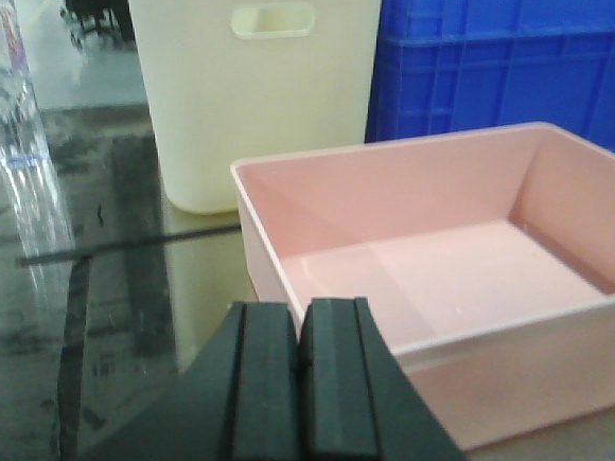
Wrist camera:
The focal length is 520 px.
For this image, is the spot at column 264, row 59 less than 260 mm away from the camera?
no
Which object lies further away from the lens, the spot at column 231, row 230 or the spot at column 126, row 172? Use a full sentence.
For the spot at column 231, row 230 versus the spot at column 126, row 172, the deeper object is the spot at column 126, row 172.
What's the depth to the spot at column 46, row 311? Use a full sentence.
In camera coordinates, the spot at column 46, row 311 has a depth of 425 mm.
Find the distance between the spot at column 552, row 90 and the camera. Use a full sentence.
The distance from the camera to the spot at column 552, row 90 is 619 mm.
